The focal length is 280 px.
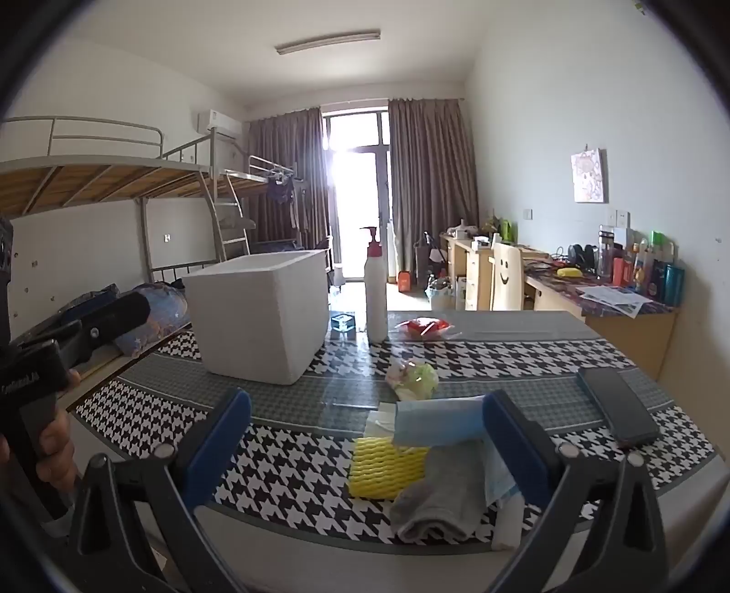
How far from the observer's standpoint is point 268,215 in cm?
382.0

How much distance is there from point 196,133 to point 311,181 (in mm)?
1768

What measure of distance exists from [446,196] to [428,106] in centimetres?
138.7

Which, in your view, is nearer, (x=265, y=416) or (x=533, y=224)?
(x=265, y=416)

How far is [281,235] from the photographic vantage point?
3870mm

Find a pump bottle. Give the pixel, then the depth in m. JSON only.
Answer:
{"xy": [375, 291], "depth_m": 0.461}

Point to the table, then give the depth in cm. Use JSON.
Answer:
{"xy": [292, 465], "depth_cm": 23.1}

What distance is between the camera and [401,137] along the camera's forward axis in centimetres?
328.2

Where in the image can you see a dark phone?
[617, 406]

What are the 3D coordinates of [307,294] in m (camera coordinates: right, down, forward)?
(-0.084, -0.023, 0.400)

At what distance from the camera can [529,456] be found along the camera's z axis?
65 mm

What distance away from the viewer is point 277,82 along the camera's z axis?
8.927 ft

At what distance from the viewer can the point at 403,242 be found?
3.72 m

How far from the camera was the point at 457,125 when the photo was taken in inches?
122.66

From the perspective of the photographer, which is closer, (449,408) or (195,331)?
(449,408)

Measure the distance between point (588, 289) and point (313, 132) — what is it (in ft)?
12.83

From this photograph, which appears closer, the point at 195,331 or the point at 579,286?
the point at 195,331

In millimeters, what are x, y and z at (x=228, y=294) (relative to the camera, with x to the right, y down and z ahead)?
(-178, -21, 333)

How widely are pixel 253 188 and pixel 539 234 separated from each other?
295.4 centimetres

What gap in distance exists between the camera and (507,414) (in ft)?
0.28
